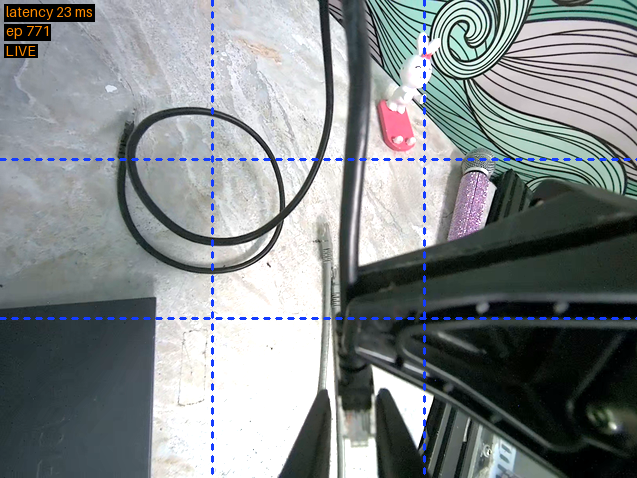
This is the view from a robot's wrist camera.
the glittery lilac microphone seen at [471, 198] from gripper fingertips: 0.36 m
